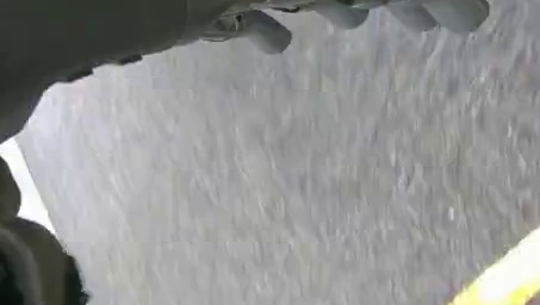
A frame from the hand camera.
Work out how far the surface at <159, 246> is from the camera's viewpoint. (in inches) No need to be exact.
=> 53 inches
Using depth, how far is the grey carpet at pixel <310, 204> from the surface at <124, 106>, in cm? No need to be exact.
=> 68 centimeters
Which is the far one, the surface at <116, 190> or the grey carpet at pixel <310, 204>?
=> the surface at <116, 190>
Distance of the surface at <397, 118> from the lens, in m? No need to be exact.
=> 0.73 meters
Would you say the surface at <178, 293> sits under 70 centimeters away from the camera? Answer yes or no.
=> no
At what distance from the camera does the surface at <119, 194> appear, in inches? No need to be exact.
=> 58 inches
